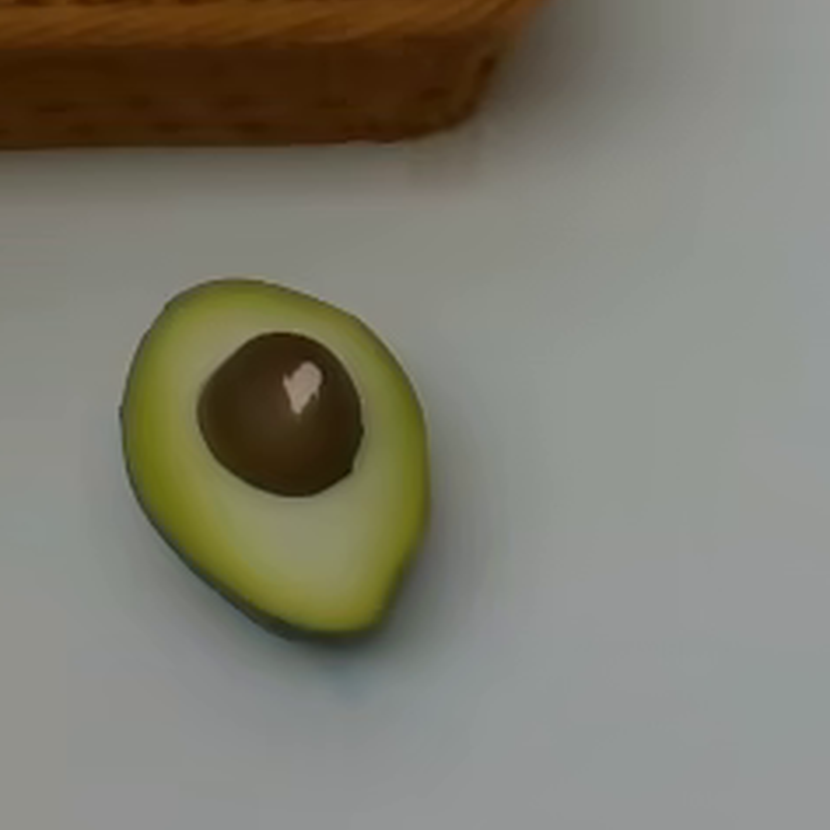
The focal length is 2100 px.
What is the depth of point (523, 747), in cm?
43.6
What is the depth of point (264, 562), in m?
0.434
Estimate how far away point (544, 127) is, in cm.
56.9
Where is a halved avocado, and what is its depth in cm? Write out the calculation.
Pixel: (281, 453)
Endpoints: (126, 380), (427, 530)
Size in pixels = √((427 − 126)² + (530 − 380)²) = 336 px
Real size ≈ 7.3 cm
Distance = focal length × real size ÷ size in pixels = 2100 × 7.3 ÷ 336 = 45.6 cm
